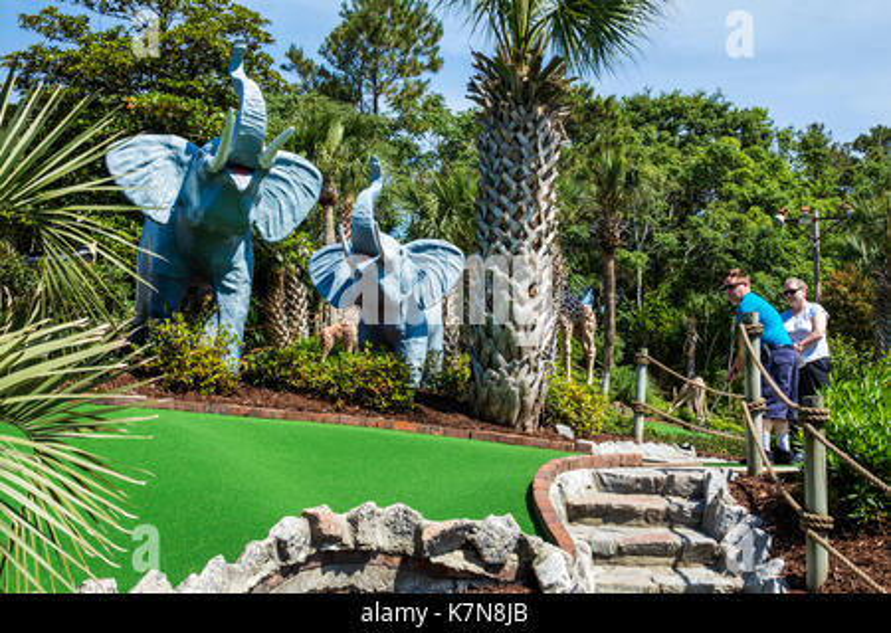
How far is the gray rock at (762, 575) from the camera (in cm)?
453.7
